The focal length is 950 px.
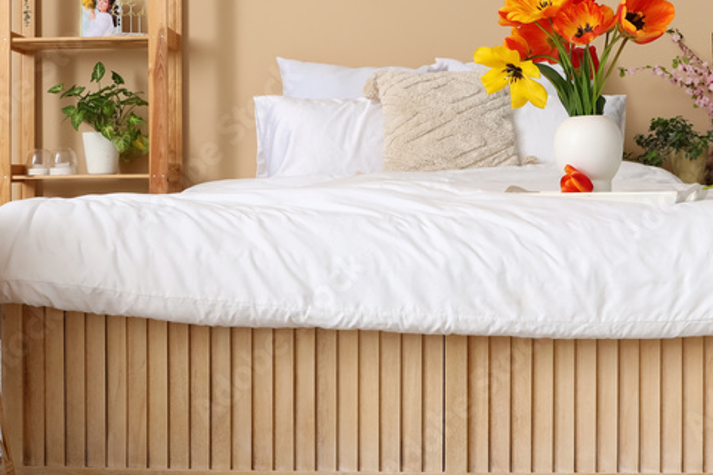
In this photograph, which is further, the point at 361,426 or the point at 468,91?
the point at 468,91

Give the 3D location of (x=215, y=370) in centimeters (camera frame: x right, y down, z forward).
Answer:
(-24, 22, 164)

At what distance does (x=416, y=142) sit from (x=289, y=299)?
1278 millimetres

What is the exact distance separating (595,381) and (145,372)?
76cm

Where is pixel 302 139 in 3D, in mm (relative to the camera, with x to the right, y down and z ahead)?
(-167, -303, 2923)

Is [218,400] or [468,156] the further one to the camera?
[468,156]

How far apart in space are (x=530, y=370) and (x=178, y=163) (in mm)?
2203

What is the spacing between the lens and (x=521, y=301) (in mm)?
1546

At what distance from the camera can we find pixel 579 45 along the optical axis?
6.08 ft

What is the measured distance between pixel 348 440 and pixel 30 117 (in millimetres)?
2378

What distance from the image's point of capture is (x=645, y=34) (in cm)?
186

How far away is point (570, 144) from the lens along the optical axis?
1.87m

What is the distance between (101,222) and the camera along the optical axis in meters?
1.60

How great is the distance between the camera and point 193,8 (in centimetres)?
353

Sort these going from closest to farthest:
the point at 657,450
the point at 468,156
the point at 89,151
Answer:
the point at 657,450 → the point at 468,156 → the point at 89,151

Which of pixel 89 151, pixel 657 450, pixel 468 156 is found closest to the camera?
pixel 657 450

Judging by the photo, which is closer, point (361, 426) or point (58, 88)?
point (361, 426)

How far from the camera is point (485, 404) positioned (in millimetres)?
1640

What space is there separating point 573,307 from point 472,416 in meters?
0.26

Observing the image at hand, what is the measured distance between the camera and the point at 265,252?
1.57 meters

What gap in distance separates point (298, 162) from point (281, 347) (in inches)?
52.4

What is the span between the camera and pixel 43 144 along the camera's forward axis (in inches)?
142

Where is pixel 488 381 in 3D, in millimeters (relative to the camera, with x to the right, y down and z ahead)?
(223, 239, 1633)
